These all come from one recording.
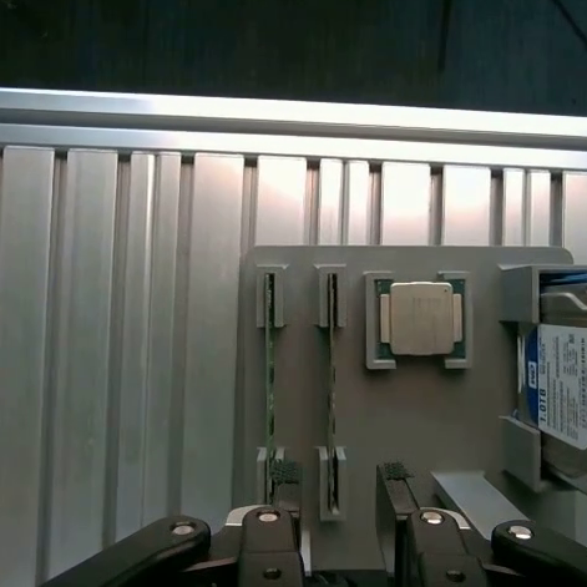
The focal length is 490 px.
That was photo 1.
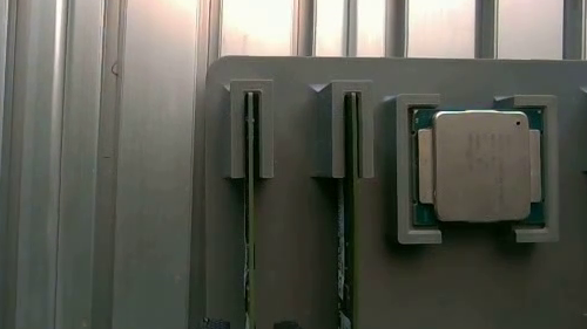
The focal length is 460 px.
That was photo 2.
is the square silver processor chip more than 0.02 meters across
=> Yes
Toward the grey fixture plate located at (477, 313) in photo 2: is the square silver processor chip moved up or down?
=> Down
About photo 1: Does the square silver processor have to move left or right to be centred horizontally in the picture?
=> Left
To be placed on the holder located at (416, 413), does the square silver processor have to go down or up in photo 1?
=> Down
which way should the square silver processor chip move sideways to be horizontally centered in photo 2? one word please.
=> Left
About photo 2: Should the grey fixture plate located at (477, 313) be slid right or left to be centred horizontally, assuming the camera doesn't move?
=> Left
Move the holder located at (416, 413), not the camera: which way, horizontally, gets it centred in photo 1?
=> Left
